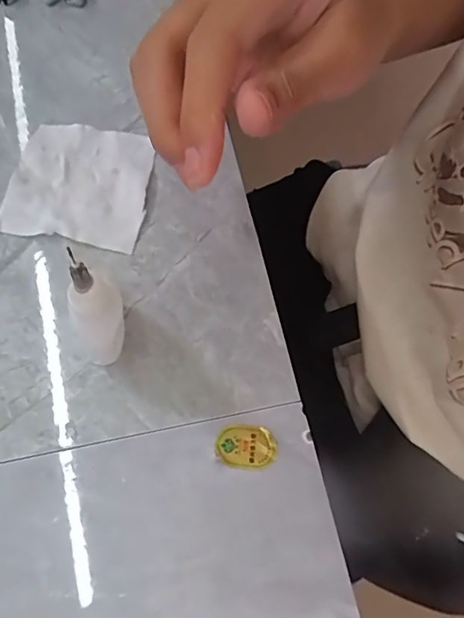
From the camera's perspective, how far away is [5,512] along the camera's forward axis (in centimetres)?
20.2

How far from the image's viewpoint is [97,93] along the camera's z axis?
0.868 ft

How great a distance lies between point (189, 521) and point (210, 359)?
0.237ft

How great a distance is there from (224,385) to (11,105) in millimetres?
185

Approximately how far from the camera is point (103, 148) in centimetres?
25.4

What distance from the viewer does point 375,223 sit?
35.1 cm

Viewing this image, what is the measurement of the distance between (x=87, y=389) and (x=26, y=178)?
0.112m

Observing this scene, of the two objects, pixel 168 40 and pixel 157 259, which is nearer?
pixel 168 40

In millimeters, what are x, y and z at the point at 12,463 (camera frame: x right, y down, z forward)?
(-98, 68, 207)

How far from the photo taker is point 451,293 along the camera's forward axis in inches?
12.12

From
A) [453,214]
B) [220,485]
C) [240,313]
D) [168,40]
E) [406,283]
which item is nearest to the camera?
[168,40]

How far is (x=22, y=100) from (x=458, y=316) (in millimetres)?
270

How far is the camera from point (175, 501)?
0.704 feet

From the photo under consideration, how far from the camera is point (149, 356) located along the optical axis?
0.230 m

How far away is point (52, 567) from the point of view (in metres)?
0.200

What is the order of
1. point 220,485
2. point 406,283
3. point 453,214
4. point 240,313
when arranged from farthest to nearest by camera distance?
point 406,283
point 453,214
point 240,313
point 220,485

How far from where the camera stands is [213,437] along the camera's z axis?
22.4 cm

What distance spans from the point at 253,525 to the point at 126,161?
7.36 inches

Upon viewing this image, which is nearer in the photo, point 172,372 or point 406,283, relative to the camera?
point 172,372

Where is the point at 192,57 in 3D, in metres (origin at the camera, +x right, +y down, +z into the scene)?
(-0.014, -0.082, 0.162)

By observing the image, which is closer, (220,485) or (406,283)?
(220,485)

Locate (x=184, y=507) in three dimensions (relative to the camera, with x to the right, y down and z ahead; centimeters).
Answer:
(-2.2, 8.7, 21.4)

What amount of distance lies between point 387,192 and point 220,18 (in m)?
0.215
